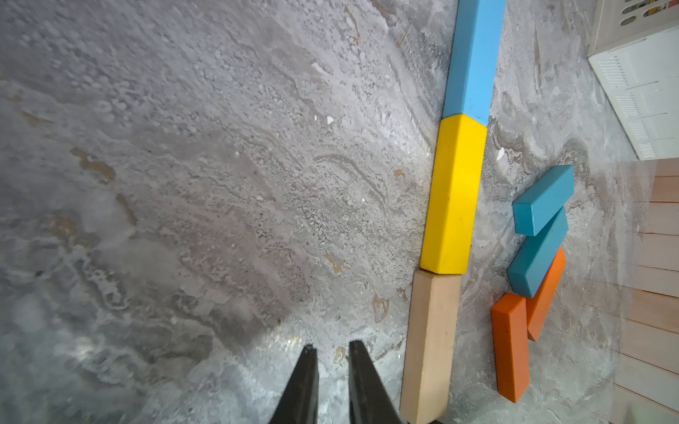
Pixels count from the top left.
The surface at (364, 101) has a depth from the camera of 0.121 metres.
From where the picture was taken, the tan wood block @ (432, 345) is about 0.141 metres away.
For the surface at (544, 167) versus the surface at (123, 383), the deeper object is the surface at (544, 167).
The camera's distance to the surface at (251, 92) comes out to 0.095 metres.
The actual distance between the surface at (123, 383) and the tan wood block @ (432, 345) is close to 0.145 metres.
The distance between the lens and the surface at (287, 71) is 0.101 metres.
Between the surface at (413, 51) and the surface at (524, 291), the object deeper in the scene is the surface at (524, 291).
